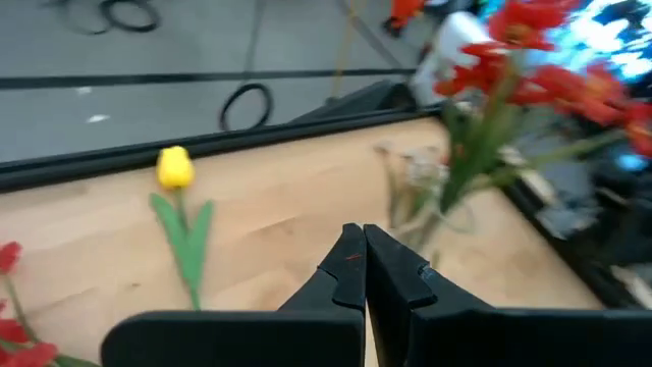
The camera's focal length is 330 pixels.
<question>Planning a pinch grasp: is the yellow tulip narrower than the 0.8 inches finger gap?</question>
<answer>nope</answer>
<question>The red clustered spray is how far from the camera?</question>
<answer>9 inches</answer>
